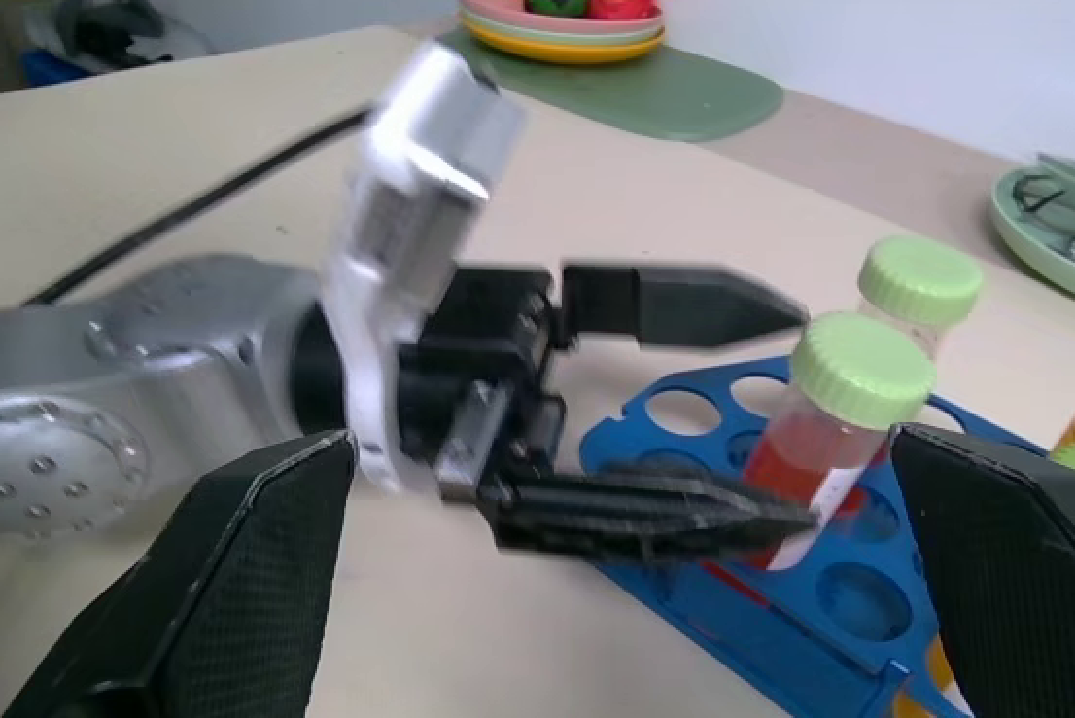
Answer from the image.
Out of the blue rack seen at column 829, row 635 and the green cap seen at column 860, row 368, which one is the farther away? blue rack
How wide is the green cap seen at column 860, row 368 from the gripper's point of view? Report lengths in centimetres. No need to be exact. Just the number. 3
Work out how far the green cap seen at column 860, row 368 is from the blue rack seen at column 829, row 635. Report lengths in centimetres. No need to be exact. Just the number. 8
